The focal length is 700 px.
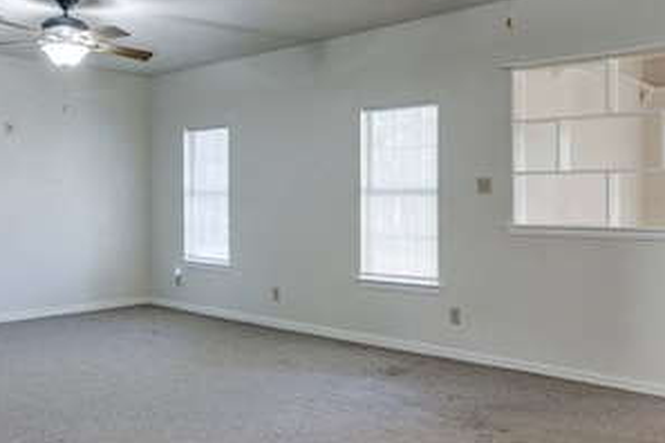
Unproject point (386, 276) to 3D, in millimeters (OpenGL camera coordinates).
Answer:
(427, -435, -5684)

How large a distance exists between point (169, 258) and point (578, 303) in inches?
176

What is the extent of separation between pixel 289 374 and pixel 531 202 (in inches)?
82.0

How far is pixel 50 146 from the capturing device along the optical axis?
6916 mm

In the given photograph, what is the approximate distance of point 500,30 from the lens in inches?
193

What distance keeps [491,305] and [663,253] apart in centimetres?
120

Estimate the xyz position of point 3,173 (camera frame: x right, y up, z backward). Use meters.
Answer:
(-3.14, 0.46, -6.56)

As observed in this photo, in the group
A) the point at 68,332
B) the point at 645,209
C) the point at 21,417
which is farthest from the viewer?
the point at 645,209

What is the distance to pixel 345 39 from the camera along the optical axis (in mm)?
5834

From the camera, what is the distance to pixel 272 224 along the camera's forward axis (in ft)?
21.1

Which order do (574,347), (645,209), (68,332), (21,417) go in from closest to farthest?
1. (21,417)
2. (574,347)
3. (68,332)
4. (645,209)

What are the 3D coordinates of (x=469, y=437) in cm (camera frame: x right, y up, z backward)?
(68, -108, -358)

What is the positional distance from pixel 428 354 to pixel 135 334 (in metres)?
2.53

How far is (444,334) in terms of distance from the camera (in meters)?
5.27

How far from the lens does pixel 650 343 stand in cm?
436

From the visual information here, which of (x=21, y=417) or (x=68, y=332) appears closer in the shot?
(x=21, y=417)

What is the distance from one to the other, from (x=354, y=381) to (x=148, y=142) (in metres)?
4.28

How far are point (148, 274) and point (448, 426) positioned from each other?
4882 millimetres

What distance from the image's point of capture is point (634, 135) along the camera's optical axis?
687cm

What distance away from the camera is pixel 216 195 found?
7124 millimetres

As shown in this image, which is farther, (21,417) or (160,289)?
(160,289)

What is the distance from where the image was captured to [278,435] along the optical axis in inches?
142

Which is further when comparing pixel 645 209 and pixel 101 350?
pixel 645 209
